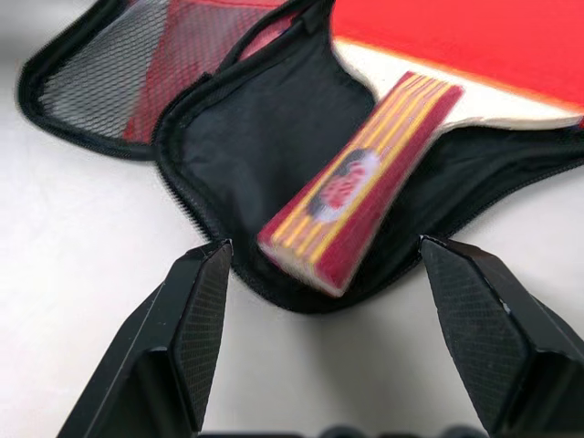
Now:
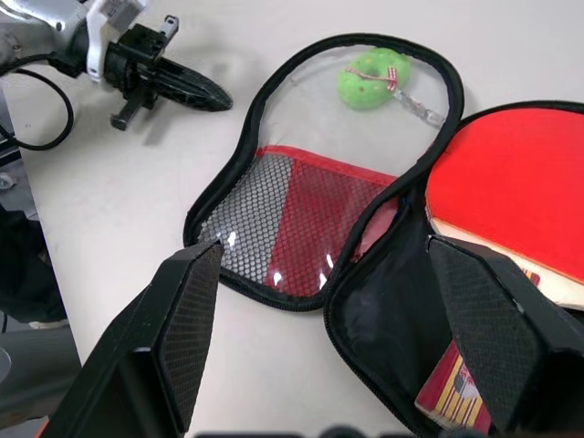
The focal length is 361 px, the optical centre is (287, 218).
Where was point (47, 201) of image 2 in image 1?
out of view
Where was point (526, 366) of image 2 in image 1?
on the gripper
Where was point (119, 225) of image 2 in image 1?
out of view
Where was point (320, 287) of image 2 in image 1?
hidden
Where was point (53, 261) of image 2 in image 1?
out of view
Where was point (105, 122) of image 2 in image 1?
out of view
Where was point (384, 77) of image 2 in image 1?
out of view
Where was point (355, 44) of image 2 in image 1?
out of view
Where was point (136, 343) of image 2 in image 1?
on the gripper
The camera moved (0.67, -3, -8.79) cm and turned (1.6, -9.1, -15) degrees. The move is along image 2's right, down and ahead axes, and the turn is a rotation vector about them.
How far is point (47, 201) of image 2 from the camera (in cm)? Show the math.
In image 1: out of view, so can't triangulate
Estimated depth: about 31.2 cm
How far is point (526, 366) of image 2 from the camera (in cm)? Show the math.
In image 1: it moves with the camera, so can't triangulate
Estimated depth: about 6.3 cm
